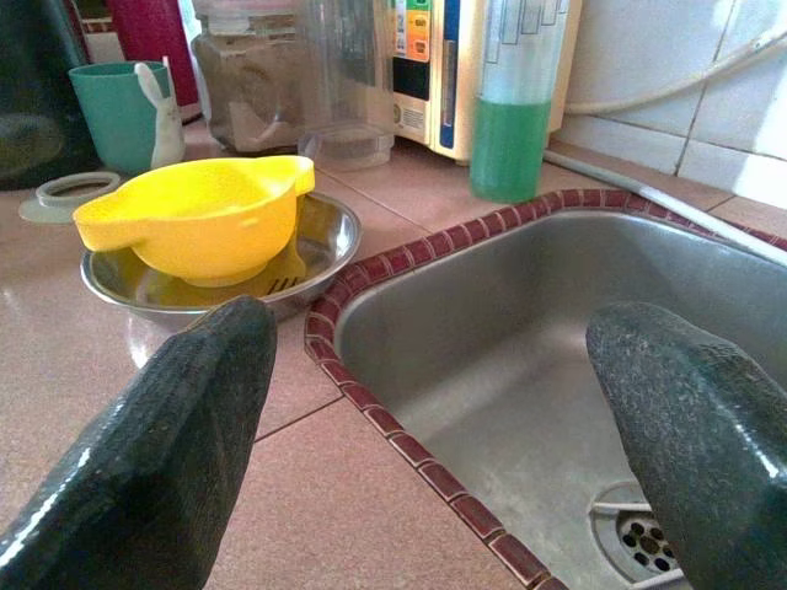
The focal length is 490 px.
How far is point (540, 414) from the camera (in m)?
0.422
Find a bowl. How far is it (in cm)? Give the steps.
Pixel: (205, 221)
Endpoints: (78, 227), (295, 219)
Size in the image = √((295 − 78)² + (227 − 219)²) = 217 px
True size ≈ 11.5 cm
Depth = focal length × true size ÷ size in the image = 490 × 11.5 ÷ 217 = 26.0 cm
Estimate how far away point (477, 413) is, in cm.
42.0
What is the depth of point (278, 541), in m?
0.174
